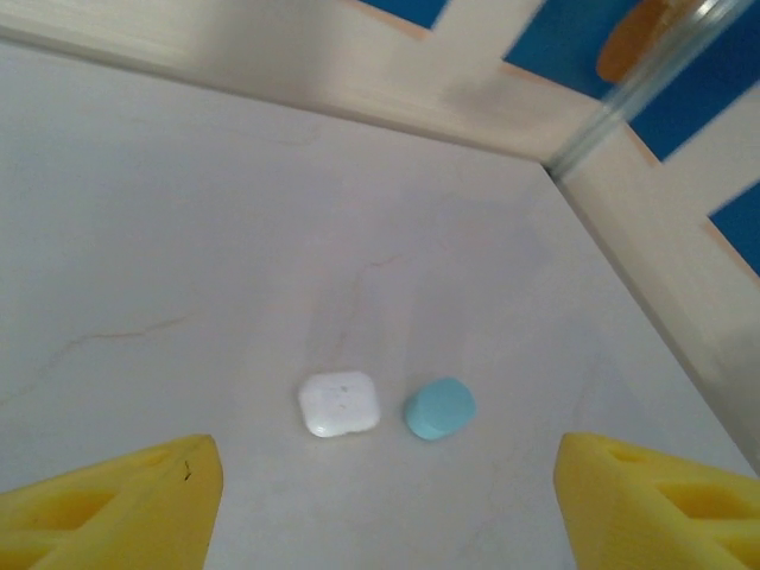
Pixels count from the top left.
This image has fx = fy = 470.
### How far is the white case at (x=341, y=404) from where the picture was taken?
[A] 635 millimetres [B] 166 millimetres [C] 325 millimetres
C

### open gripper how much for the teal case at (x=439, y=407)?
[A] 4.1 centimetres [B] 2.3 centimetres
A

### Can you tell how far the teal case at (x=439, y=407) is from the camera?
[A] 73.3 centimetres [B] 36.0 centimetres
B

